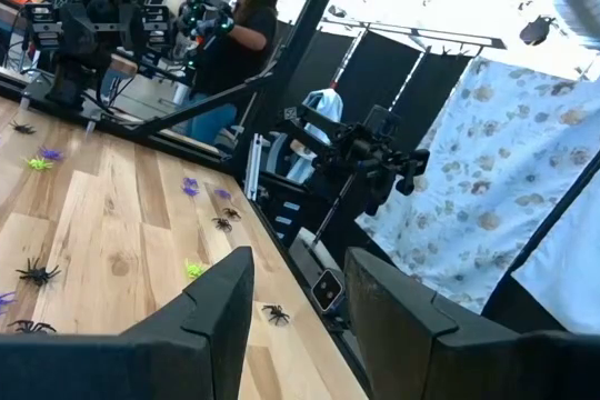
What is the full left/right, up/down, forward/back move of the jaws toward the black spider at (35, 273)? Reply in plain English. The black spider at (35, 273) is 218 millimetres to the left, 110 millimetres down and 177 millimetres forward.
